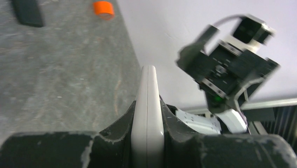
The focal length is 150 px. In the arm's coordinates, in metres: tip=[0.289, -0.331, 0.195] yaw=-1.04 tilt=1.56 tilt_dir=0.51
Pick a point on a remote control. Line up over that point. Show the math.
Remote control: at (28, 12)
Where the gripper would land: (21, 128)
Error right in the image: about -0.080 m, ignoring height (the point only appears right of the landing spot because of the viewpoint)
Error up in the image: about 0.146 m
Image right, in the arm's axes = (cos(yaw), sin(yaw)) = (cos(-1.04), sin(-1.04)) = (0.506, -0.862)
Image up, in the arm's axes = (-sin(yaw), cos(yaw)) = (0.862, 0.506)
Move = error right * image right + error up * image up = -0.080 * (0.506, -0.862) + 0.146 * (0.862, 0.506) = (0.085, 0.143) m
Goal = tip + move = (0.289, -0.331) + (0.085, 0.143) = (0.374, -0.188) m
Distance to move = sqrt(0.085^2 + 0.143^2) = 0.166 m
Already lined up (within 0.02 m)? 0.166 >= 0.02, so no
